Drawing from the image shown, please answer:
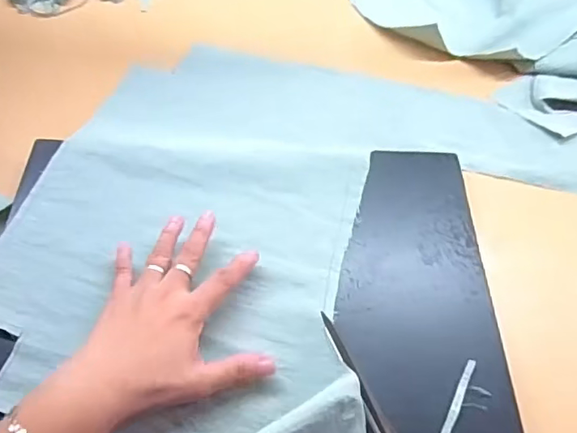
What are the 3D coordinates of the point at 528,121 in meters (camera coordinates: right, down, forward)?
(0.234, -0.095, 0.558)

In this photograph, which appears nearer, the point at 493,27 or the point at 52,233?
the point at 52,233

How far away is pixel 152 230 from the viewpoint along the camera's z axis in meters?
0.42

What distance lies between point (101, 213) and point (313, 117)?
241 mm

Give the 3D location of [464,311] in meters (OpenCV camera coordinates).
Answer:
(0.131, 0.074, 0.416)

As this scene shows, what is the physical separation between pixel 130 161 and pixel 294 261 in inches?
6.94

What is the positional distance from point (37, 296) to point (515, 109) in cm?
50.0

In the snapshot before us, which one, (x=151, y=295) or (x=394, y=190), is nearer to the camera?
(x=151, y=295)

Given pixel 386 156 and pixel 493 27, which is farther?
pixel 493 27

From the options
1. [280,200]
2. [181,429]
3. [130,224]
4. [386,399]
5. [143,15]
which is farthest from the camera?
[143,15]

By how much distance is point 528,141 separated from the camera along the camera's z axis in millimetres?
546

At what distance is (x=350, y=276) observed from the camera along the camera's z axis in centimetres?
42.3

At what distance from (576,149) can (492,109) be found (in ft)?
0.28

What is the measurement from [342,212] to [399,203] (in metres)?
0.05

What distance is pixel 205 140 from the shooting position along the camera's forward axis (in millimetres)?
487

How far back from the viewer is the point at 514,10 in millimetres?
628

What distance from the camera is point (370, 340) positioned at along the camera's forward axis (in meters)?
0.40

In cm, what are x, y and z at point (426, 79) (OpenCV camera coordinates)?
(15.3, -15.8, 62.5)

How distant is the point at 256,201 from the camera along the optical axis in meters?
0.46

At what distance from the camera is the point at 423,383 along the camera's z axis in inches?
15.07

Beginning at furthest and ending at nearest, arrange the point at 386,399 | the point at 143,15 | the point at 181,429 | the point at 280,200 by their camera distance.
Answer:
1. the point at 143,15
2. the point at 280,200
3. the point at 386,399
4. the point at 181,429

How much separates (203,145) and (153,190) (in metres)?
0.07

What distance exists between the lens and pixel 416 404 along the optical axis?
0.37 metres
